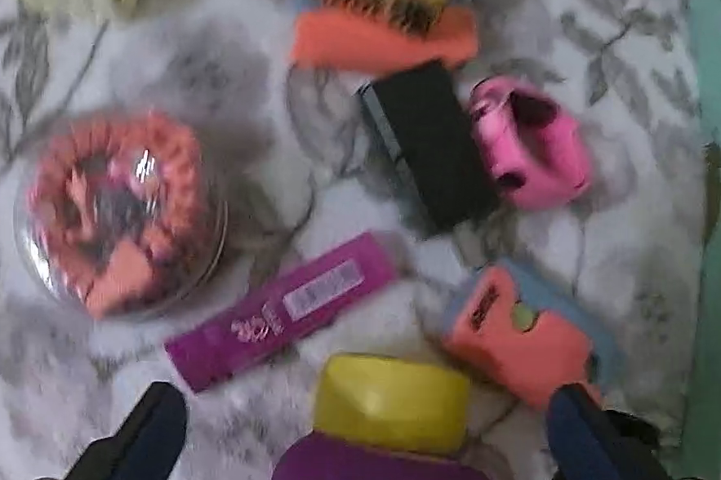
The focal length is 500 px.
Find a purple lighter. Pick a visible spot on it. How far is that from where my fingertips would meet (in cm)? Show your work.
Where the fingertips would meet: at (362, 384), depth ≈ 13.1 cm
Purple lighter: at (304, 298), depth ≈ 15.6 cm
Ahead = object depth - fingertip depth = 15.6 - 13.1 = 2.5 cm
Right of the fingertips ≈ -1.8 cm
Down from the fingertips ≈ -2.1 cm
Straight-line distance = sqrt(ahead^2 + right^2 + down^2) = sqrt(2.5^2 + (-1.8)^2 + (-2.1)^2) = 3.7 cm
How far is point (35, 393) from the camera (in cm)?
13.9
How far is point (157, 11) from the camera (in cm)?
17.1
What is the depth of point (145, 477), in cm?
8.2
